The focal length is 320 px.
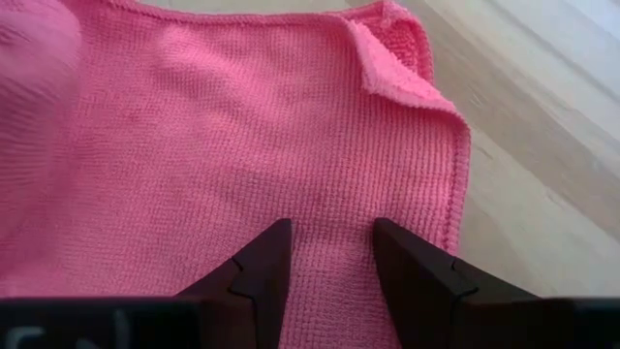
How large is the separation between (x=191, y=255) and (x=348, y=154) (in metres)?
0.065

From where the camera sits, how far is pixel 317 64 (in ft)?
0.405

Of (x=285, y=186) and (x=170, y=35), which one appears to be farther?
(x=170, y=35)

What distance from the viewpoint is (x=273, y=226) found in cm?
9.6

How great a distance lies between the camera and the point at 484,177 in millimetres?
114

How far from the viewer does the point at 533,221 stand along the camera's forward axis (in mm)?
107

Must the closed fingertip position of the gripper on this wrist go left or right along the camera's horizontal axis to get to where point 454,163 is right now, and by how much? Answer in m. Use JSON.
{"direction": "right", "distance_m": 0.039}

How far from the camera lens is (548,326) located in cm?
4.0

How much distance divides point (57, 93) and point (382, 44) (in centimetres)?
12.7

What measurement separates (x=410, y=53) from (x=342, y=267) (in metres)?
0.082

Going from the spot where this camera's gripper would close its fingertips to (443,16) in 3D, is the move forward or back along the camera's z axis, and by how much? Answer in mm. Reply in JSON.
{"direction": "forward", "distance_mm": 29}

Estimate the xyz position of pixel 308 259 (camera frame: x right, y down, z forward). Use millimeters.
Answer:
(0, 27, 104)

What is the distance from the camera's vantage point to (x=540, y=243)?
0.344ft

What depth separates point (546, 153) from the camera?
0.376 ft

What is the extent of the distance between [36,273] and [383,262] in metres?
0.122

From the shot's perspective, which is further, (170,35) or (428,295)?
(170,35)

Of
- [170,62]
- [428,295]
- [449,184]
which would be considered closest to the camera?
[428,295]

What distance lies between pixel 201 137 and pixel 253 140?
0.021 metres

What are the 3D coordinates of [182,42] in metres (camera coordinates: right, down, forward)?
(-0.052, -0.056, 0.132)

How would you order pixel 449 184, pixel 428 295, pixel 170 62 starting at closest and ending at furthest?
pixel 428 295 → pixel 449 184 → pixel 170 62

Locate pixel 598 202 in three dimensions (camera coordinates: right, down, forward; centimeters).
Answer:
(10.0, 0.9, 10.7)

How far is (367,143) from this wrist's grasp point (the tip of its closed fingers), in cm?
3.2

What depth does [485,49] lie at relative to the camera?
0.430 feet

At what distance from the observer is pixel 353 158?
0.111m

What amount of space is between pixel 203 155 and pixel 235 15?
0.205 ft

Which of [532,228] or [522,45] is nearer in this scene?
[532,228]

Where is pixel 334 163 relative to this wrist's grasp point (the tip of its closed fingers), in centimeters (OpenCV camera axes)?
(-0.1, -2.3, 0.2)
